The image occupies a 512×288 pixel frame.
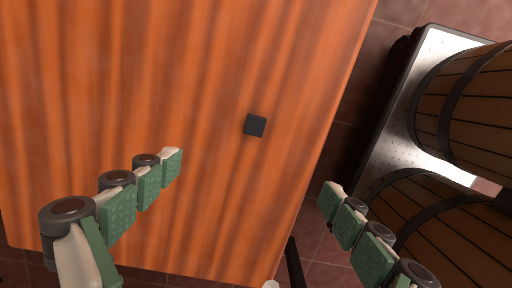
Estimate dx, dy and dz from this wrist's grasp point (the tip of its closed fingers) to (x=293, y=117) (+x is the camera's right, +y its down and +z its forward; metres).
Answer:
(0.067, -0.072, 0.161)

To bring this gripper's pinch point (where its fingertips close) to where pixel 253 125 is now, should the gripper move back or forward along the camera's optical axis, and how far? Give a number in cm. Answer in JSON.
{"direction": "forward", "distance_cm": 15.1}

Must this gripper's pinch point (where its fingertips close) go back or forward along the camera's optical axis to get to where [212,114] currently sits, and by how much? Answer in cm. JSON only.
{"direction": "forward", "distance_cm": 15.9}

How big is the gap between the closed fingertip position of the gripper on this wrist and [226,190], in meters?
0.22

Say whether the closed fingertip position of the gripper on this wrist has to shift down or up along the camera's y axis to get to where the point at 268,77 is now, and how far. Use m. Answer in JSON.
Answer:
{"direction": "up", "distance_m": 0.133}

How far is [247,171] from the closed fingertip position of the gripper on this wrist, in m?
0.19

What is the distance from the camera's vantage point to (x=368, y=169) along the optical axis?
0.69m

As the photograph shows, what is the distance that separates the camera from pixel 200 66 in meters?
0.28

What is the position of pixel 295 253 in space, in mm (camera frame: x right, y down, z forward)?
(194, 538, 886)

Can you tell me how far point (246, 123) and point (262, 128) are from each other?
0.03 m

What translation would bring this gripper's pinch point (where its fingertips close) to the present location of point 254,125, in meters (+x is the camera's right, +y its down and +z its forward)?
(0.000, -0.058, 0.151)

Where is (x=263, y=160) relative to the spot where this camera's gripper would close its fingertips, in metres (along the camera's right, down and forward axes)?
(0.016, 0.003, 0.185)

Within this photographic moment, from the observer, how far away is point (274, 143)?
0.32 m

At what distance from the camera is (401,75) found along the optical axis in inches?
23.41

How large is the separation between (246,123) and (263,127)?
0.03 meters

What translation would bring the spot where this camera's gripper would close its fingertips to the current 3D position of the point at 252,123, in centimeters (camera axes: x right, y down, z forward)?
(-0.3, -6.1, 15.0)

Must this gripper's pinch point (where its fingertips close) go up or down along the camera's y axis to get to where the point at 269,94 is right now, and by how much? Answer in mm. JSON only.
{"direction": "up", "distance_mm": 108}

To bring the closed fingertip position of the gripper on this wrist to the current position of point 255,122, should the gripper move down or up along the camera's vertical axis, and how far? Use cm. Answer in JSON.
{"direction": "up", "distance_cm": 6.2}

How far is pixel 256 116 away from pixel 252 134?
0.03m

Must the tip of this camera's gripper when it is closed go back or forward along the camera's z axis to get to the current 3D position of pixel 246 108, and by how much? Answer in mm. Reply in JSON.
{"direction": "forward", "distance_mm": 156}
